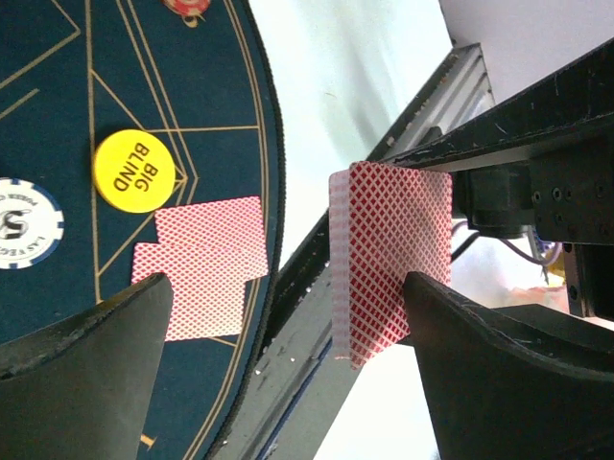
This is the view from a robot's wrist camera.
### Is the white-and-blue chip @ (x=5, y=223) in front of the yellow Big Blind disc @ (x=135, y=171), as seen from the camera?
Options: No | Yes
Yes

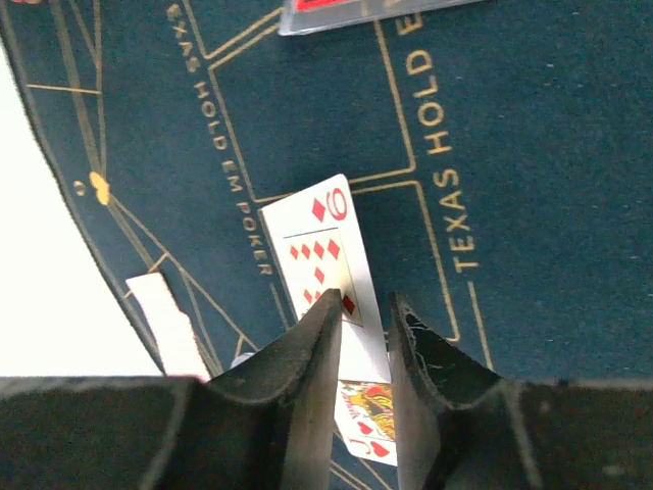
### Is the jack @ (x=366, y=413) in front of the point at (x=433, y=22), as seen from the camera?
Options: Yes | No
No

